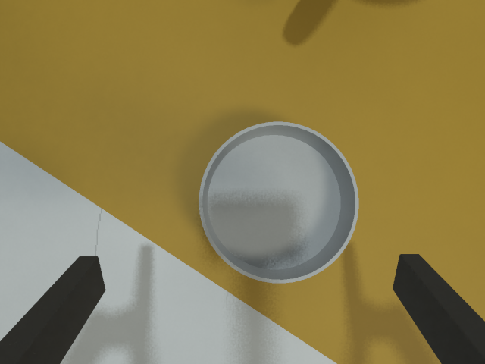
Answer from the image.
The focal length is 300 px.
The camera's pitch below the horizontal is 85 deg.
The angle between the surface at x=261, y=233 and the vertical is 90 deg.
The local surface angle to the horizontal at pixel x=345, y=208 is 82 deg.
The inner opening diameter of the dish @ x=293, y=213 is 5.8 cm.
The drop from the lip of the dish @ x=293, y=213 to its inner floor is 1.1 cm.
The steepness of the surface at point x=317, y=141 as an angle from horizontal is 85 deg.
